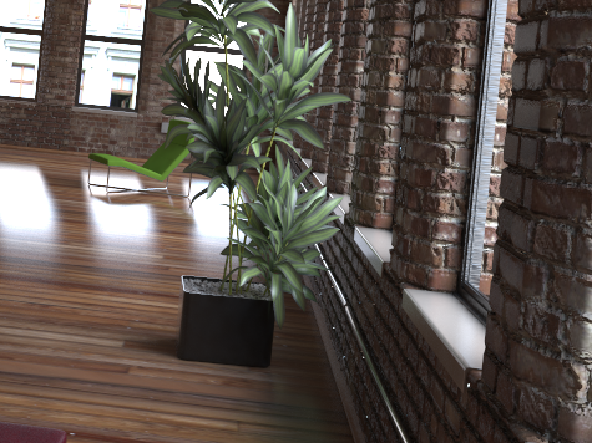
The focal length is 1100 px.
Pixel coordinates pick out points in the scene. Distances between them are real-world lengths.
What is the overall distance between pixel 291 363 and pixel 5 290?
177cm

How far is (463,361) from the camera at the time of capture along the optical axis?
2.66m

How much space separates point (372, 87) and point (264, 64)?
1.98 feet

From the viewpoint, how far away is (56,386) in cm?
442

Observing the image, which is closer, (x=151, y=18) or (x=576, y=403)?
(x=576, y=403)

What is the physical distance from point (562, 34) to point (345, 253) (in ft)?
10.8

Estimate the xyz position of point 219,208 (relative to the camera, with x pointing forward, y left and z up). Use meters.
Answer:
(11.08, 0.76, 0.13)

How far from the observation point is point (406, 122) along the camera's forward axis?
3795 millimetres

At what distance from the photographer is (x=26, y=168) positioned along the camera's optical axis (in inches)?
506

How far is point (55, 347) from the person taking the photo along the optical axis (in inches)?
197

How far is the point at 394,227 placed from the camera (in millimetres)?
3838

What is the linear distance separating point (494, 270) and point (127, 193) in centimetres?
929

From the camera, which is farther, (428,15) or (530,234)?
(428,15)

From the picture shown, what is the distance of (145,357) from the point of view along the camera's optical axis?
503cm

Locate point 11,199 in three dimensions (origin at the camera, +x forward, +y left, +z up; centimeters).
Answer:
(989, 257, 18)

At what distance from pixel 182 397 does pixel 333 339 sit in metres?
1.25

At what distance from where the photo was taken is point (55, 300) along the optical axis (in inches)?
235

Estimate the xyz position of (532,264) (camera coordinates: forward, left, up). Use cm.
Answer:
(218, -44, -8)

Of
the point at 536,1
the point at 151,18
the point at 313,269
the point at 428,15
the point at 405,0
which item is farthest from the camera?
the point at 151,18

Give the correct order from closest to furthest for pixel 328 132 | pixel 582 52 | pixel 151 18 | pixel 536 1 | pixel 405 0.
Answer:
pixel 582 52, pixel 536 1, pixel 405 0, pixel 328 132, pixel 151 18

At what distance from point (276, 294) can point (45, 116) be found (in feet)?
37.0

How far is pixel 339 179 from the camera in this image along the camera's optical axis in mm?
6499

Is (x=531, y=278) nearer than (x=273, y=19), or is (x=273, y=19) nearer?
(x=531, y=278)
